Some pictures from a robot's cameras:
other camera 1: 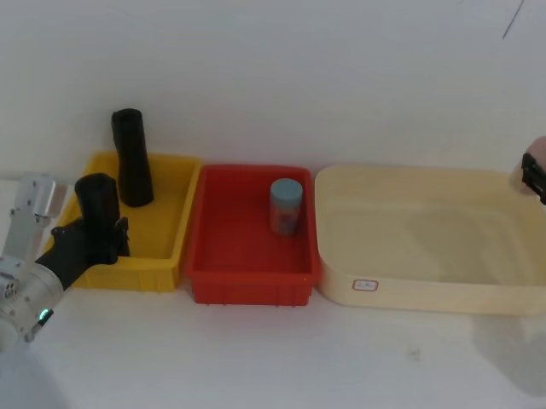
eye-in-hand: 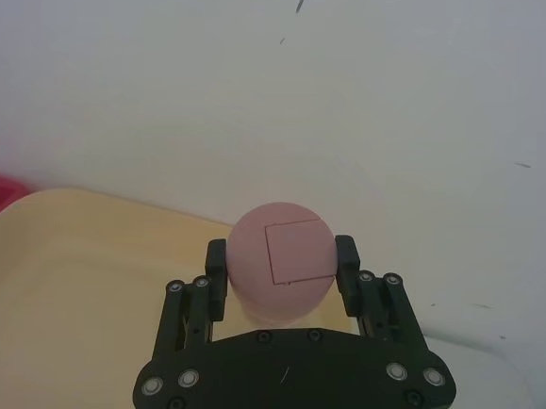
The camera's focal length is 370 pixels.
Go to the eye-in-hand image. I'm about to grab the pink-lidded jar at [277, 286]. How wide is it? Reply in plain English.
Width-wise, the pink-lidded jar at [277, 286] comes in at 0.048 m.
